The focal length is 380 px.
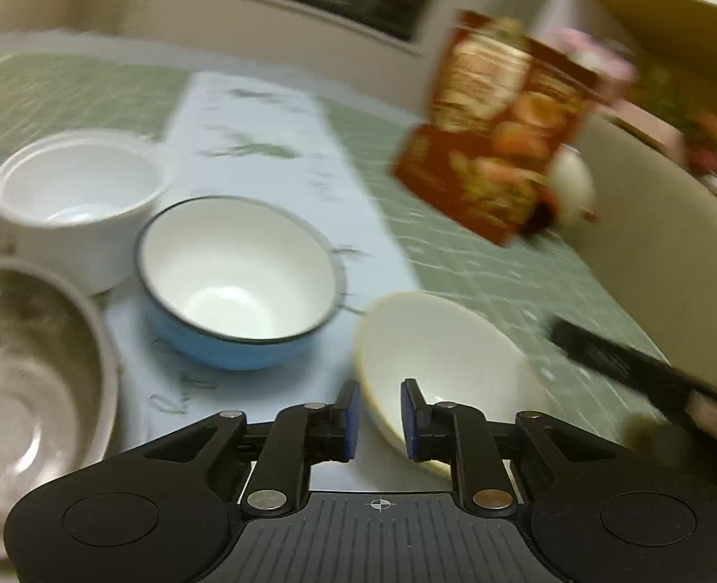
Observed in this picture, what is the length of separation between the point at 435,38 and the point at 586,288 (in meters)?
1.856

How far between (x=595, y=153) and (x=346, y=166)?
65.0cm

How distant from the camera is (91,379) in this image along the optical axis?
6.27 inches

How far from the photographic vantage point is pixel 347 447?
9.9cm

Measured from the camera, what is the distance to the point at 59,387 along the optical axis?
17.1 cm

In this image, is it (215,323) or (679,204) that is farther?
(679,204)

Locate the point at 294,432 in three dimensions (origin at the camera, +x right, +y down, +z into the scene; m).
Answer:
(-0.016, 0.033, 0.086)

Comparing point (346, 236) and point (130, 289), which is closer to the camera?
point (130, 289)

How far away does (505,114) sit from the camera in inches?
21.81

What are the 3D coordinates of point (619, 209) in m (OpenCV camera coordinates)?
(0.585, -0.187, 0.707)

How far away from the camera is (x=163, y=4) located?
1.414m

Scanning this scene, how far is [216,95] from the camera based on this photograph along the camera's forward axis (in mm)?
665

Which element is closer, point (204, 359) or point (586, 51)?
point (204, 359)

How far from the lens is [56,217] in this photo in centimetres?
25.9

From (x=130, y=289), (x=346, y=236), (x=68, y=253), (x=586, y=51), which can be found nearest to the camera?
(x=68, y=253)

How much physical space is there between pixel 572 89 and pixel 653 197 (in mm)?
336

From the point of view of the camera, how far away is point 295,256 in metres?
0.290

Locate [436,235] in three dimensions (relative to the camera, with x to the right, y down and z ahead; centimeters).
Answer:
(11.0, -8.0, 53.8)

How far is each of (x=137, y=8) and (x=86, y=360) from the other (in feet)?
7.131

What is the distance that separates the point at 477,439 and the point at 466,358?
0.709 ft

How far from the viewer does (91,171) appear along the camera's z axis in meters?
0.263

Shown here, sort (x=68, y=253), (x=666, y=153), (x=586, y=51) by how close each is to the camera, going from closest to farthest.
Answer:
(x=68, y=253)
(x=666, y=153)
(x=586, y=51)

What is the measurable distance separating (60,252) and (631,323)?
85.7cm
